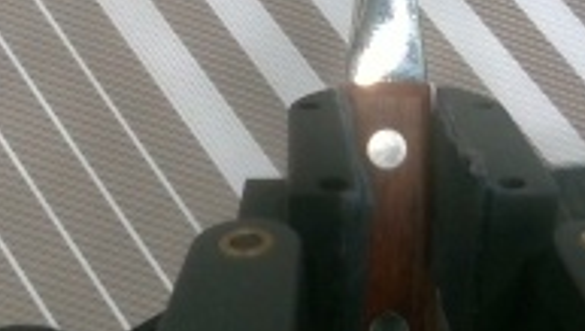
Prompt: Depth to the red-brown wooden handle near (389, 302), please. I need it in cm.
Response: ~9.8 cm

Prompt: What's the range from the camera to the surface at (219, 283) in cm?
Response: ~7.3 cm

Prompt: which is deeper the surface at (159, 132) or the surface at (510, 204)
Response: the surface at (159, 132)

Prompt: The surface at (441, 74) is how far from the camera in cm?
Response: ~16.5 cm

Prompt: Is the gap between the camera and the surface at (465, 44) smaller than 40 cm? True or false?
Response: true

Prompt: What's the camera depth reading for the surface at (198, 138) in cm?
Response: ~15.8 cm

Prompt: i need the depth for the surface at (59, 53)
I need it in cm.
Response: ~16.4 cm

